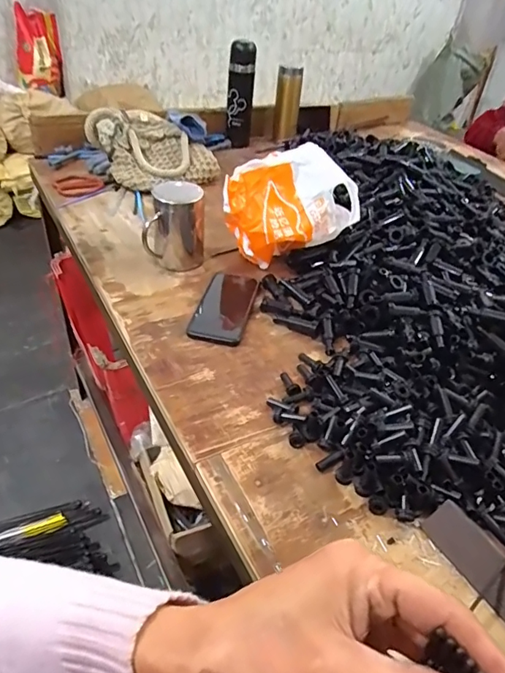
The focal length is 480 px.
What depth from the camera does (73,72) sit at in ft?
7.561

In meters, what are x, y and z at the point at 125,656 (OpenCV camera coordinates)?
(-0.054, 0.138, 0.208)

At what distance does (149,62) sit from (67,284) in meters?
1.797

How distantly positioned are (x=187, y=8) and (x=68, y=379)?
184.8 cm

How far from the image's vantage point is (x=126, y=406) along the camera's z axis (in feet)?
3.813

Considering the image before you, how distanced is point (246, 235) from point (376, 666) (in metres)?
0.614

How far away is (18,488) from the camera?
4.160ft

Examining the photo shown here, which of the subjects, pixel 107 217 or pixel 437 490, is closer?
pixel 437 490

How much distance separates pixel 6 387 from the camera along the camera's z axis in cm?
150.6

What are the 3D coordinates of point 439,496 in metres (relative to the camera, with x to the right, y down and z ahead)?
(0.183, 0.157, 0.474)

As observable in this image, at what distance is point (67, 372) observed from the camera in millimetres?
1514

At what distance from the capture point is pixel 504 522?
462 millimetres

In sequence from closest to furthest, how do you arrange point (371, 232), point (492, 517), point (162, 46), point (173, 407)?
point (492, 517)
point (173, 407)
point (371, 232)
point (162, 46)

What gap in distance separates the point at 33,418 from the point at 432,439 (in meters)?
1.216

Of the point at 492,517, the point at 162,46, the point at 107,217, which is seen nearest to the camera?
the point at 492,517

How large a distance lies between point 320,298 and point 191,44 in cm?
223.0

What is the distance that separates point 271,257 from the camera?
798mm

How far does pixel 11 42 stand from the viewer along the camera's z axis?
7.059ft

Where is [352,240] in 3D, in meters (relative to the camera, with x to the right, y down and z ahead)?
(0.165, -0.159, 0.799)

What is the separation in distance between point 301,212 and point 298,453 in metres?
0.376

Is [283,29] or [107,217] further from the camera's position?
[283,29]

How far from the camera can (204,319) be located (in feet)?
2.739

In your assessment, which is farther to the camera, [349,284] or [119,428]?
[119,428]
